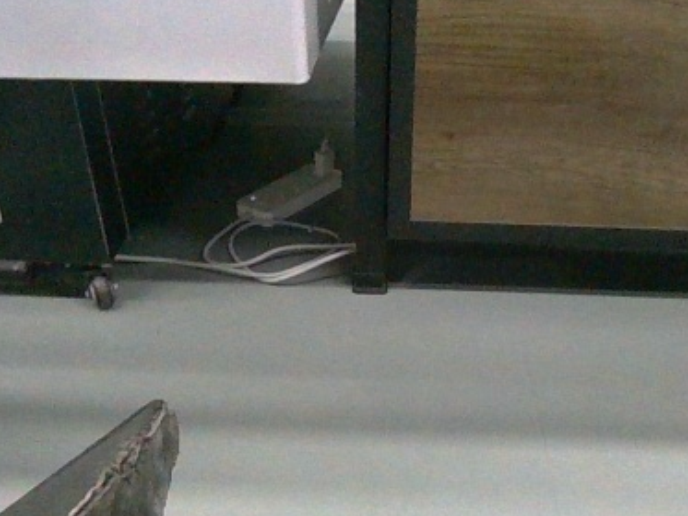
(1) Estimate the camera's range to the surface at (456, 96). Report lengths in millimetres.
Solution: 928
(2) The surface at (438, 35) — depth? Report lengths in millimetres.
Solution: 893
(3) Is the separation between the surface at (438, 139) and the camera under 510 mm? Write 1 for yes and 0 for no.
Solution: 0
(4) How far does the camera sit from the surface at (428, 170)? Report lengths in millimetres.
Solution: 977
